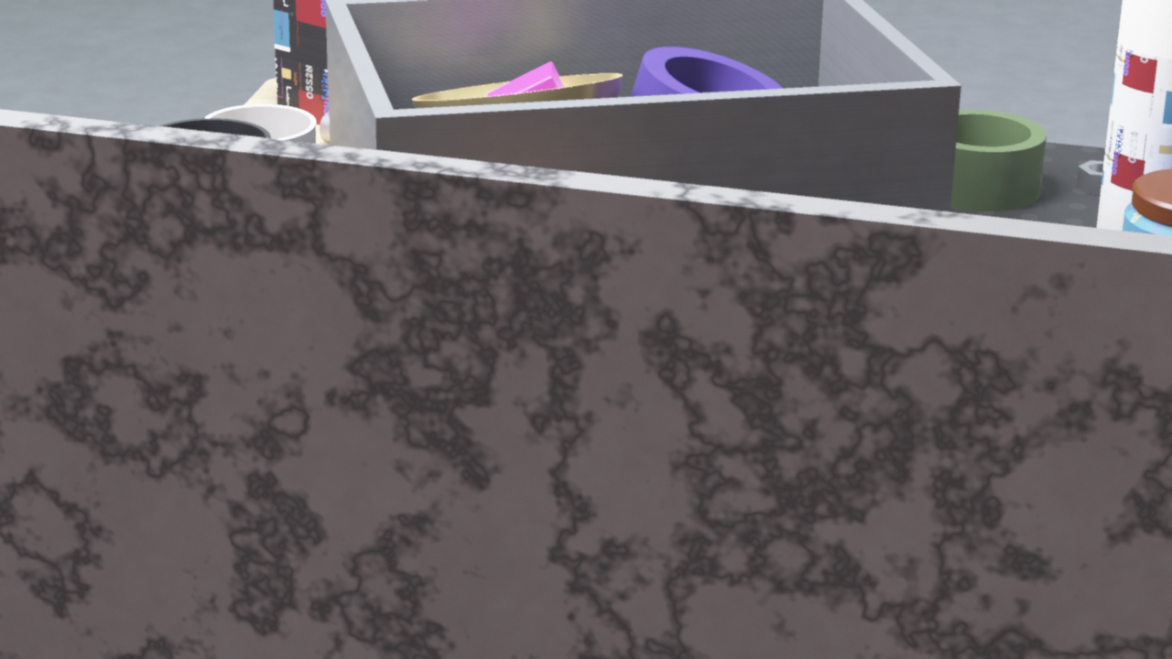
The camera depth at the spot at [126, 38] is 4.5m.
Measured in 3D, the distance from the spot at [126, 38] to the spot at [49, 650] is 3.4m.
Taking depth into account, the spot at [1102, 48] and the spot at [697, 145] are 3.2m apart.
The distance of the spot at [645, 103] from the spot at [484, 137] is about 0.1m.
Subtracting the depth of the spot at [697, 145] from that of the spot at [1102, 48] gives 3.0m.
Between the spot at [645, 103] and the spot at [49, 650], the one that comes first in depth is the spot at [49, 650].
The range from the camera to the spot at [484, 137] is 1.5m.
